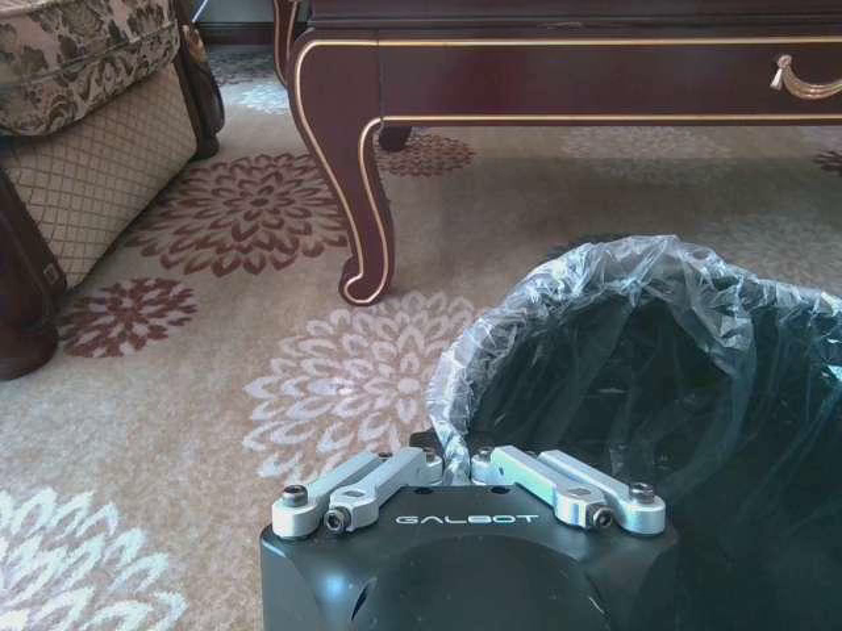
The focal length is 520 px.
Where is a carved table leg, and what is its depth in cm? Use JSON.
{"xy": [334, 72], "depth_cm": 65.3}
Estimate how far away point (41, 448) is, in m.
0.659
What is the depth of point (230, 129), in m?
1.560
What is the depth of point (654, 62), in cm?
63.8
